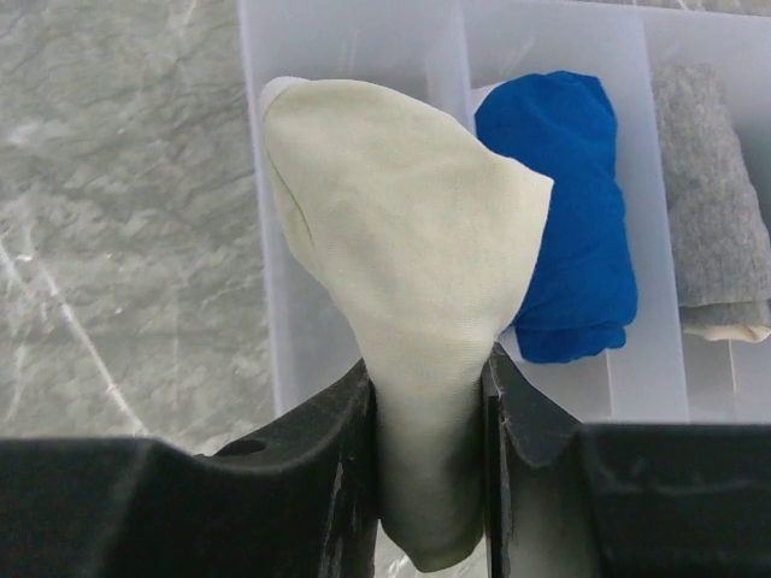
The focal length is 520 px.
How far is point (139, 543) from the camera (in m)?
0.034
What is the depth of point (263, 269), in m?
0.209
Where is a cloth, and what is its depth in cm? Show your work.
Position in the image: (543, 117)
Edges: (536, 74), (590, 355)
Size in the image = √((590 - 536)² + (355 - 74)²) = 286 px
True size ≈ 10.7 cm
Distance from the camera = focal length × true size / size in the image = 520 × 10.7 / 286 = 19.5 cm
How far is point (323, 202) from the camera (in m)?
0.113
